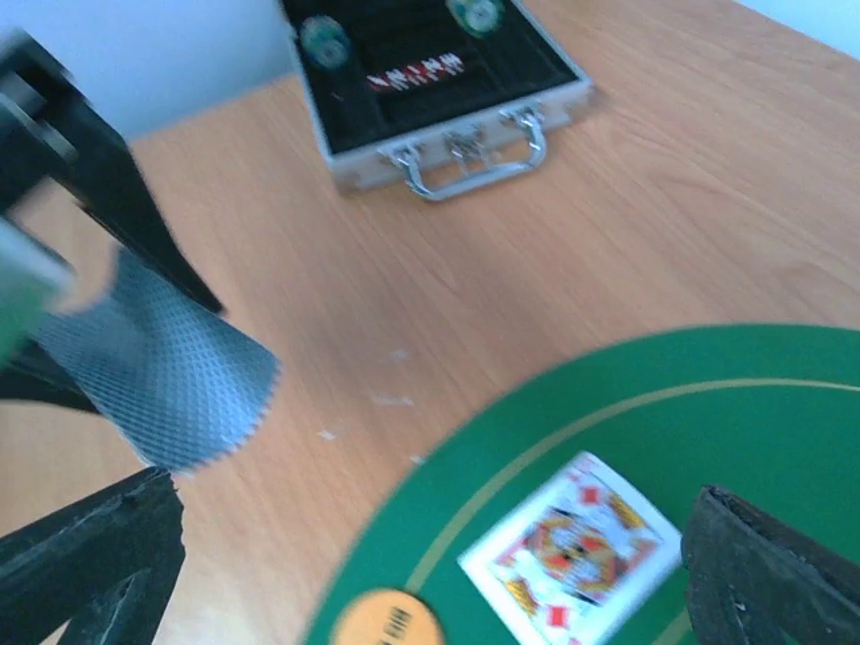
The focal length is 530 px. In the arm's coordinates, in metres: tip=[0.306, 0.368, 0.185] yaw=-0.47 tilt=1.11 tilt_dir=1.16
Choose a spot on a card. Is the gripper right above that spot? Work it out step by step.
Card: pixel (578, 556)
Spot straight below the gripper: (484, 614)
Offset right in the picture ≈ 0.045 m
Offset up in the picture ≈ 0.023 m
Picture right, in the arm's axes = (cos(yaw), sin(yaw)) = (cos(-0.47), sin(-0.47)) = (0.892, -0.453)
Picture up, in the arm's axes = (-sin(yaw), cos(yaw)) = (0.453, 0.892)
Move = offset right × picture right + offset up × picture up = 0.045 × (0.892, -0.453) + 0.023 × (0.453, 0.892) = (0.051, 0.000) m
New position = tip + move = (0.306, 0.368) + (0.051, 0.000) = (0.357, 0.368) m
Distance to move = √(0.051² + 0.000²) = 0.051 m
Lined up (within 0.02 m)? 0.051 ≥ 0.02, so no
